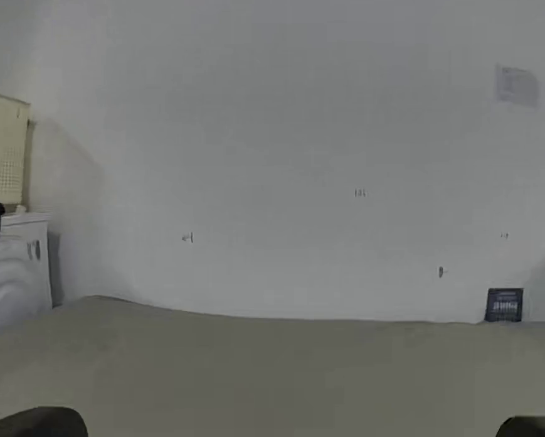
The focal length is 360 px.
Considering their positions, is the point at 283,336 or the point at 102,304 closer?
the point at 283,336

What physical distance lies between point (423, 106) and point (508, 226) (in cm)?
58.3

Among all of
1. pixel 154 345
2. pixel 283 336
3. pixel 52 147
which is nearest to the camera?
pixel 154 345

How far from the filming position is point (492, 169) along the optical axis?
47.56 inches

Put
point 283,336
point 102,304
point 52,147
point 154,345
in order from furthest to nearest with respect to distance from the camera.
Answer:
point 52,147
point 102,304
point 283,336
point 154,345

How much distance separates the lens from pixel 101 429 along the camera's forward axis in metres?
0.501

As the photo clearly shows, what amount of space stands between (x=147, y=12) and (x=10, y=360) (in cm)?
140.4

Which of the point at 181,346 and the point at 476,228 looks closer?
the point at 181,346

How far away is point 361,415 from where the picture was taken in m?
0.601

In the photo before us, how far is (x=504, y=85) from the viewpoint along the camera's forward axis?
46.98 inches

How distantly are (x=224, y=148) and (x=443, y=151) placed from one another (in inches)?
32.53

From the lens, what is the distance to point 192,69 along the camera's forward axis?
4.347 feet

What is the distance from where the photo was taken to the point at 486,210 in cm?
121.5

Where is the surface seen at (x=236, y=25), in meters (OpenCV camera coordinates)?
(-0.151, -0.776, 1.303)

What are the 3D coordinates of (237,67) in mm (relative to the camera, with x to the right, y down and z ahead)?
(-140, -586, 1306)

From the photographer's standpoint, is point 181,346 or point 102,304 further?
point 102,304

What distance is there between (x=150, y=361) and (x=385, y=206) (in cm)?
93.9

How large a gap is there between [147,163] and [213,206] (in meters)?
0.327

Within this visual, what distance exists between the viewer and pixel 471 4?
1.197 metres

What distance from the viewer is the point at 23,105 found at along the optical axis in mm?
1284

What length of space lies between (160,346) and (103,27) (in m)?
1.379

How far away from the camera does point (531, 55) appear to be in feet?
3.847

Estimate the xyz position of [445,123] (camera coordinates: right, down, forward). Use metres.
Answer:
(0.652, -0.374, 1.226)
